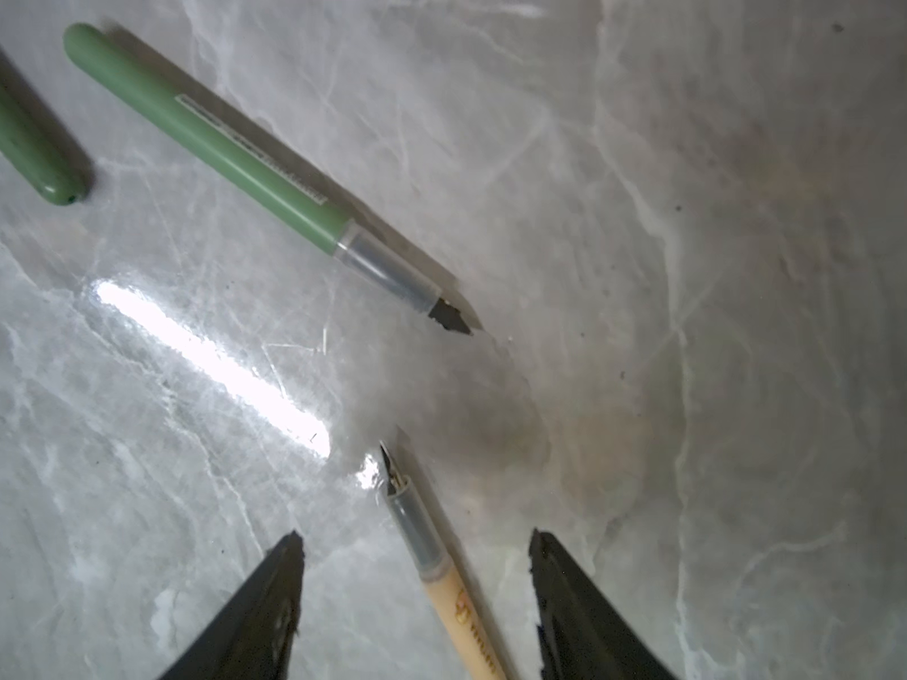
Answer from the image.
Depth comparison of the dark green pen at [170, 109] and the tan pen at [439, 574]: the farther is the tan pen.
